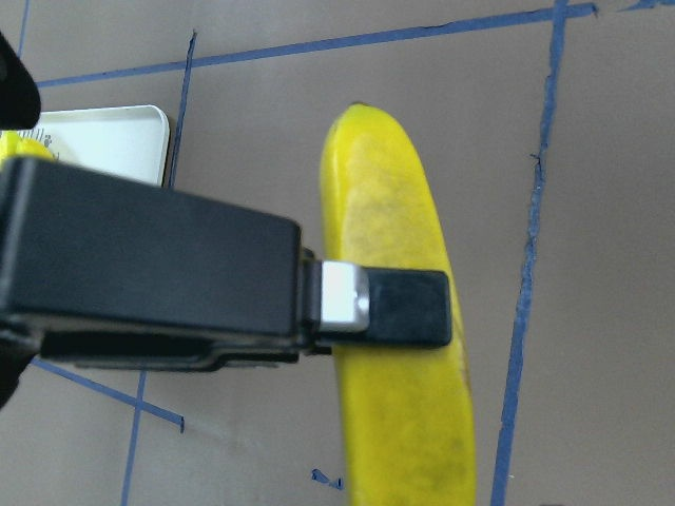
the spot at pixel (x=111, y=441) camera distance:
574 mm
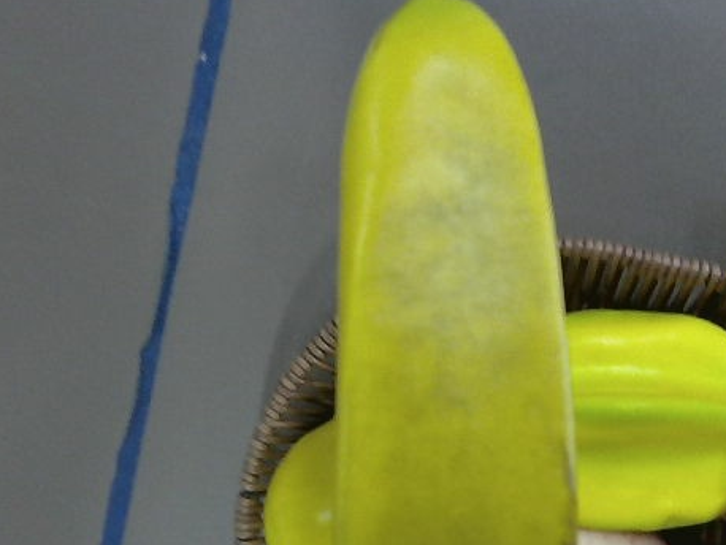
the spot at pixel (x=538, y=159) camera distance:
140 mm
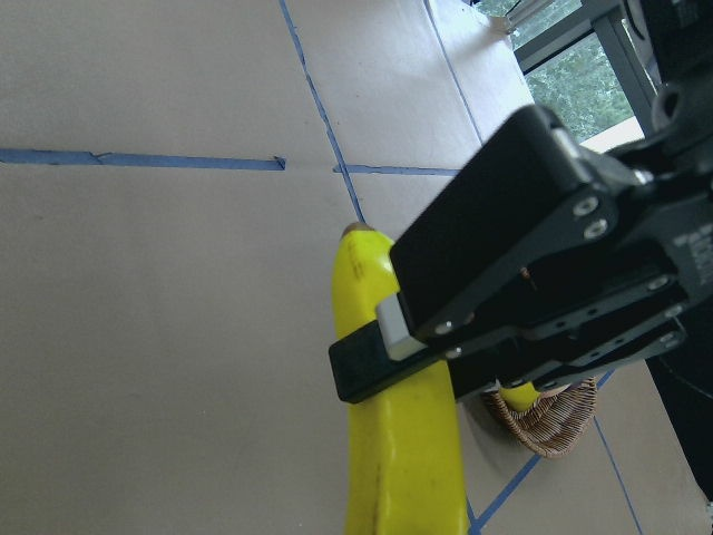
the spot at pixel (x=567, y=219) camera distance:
102 mm
